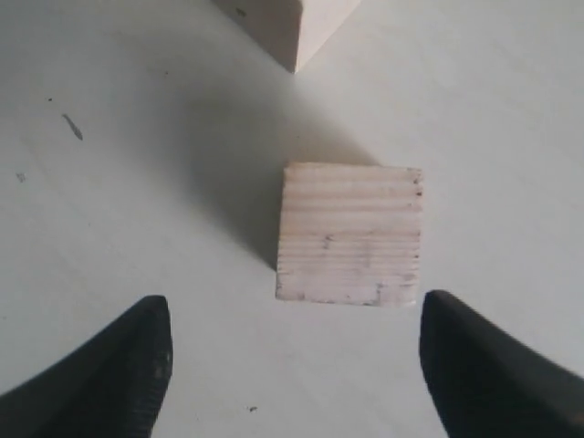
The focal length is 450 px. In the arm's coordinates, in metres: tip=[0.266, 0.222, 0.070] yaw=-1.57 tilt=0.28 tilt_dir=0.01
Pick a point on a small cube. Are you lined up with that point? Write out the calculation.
Small cube: pixel (351, 227)
Where the gripper would land: (293, 286)
Error right in the picture ≈ 0.020 m
Error up in the picture ≈ 0.021 m
Picture right, in the arm's axes = (cos(yaw), sin(yaw)) = (cos(-1.57), sin(-1.57)) = (0.001, -1.000)
Picture up, in the arm's axes = (-sin(yaw), cos(yaw)) = (1.000, 0.001)
Move = error right · picture right + error up · picture up = 0.020 · (0.001, -1.000) + 0.021 · (1.000, 0.001) = (0.021, -0.020) m
New position = tip + move = (0.266, 0.222) + (0.021, -0.020) = (0.287, 0.202) m
Length of the move = √(0.021² + (-0.020)²) = 0.029 m
Lined up (within 0.02 m)? 0.029 ≥ 0.02, so no
